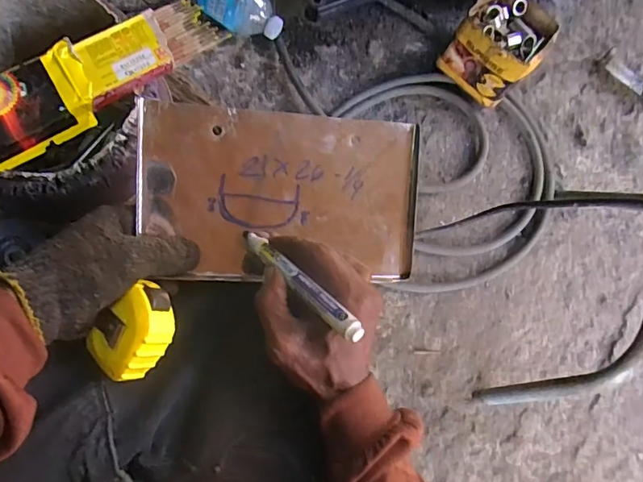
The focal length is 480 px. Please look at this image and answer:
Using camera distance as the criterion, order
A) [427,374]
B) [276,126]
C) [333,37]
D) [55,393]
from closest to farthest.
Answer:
1. [55,393]
2. [276,126]
3. [427,374]
4. [333,37]

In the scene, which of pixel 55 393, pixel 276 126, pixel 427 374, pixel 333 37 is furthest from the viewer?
pixel 333 37

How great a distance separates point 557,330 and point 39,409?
662 millimetres

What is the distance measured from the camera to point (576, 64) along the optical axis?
802 millimetres

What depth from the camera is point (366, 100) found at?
2.437 feet

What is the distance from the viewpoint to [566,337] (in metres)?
0.72

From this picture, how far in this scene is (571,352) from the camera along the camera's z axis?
28.11 inches

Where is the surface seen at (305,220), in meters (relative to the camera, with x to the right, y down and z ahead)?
(-0.014, -0.018, 0.413)

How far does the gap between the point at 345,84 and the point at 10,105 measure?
491mm

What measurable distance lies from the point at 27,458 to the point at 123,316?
0.11m

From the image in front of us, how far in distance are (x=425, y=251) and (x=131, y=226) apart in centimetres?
45.6

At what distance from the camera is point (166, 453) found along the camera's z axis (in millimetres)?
360

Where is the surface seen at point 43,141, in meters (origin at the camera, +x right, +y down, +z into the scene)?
(-0.228, -0.082, 0.379)

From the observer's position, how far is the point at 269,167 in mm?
398

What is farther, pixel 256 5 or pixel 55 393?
pixel 256 5

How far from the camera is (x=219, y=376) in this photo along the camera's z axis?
0.37 m

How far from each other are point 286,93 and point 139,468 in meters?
0.55

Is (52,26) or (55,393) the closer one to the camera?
(55,393)

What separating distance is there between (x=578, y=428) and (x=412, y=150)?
501 millimetres

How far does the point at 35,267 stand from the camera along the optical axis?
0.975 feet

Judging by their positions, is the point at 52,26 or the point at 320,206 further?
the point at 52,26

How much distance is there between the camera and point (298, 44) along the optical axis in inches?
29.62

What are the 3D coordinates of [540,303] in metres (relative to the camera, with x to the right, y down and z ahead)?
(0.312, 0.089, 0.721)
